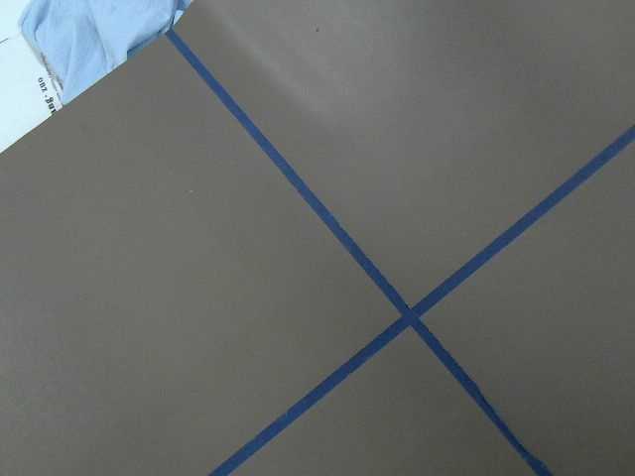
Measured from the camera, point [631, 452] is 35.3 centimetres away.
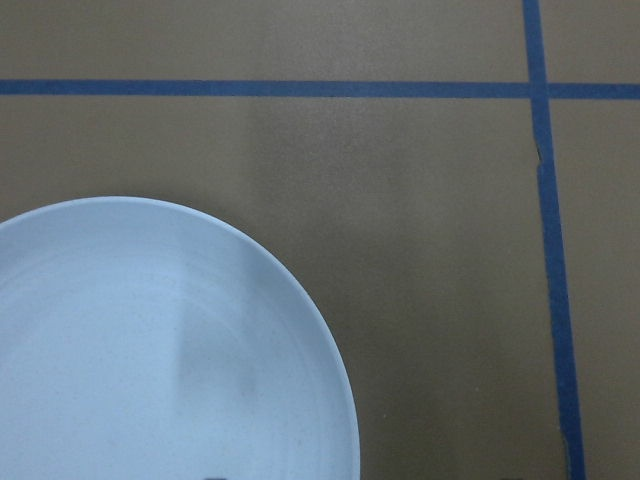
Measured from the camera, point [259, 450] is 21.4 centimetres away.
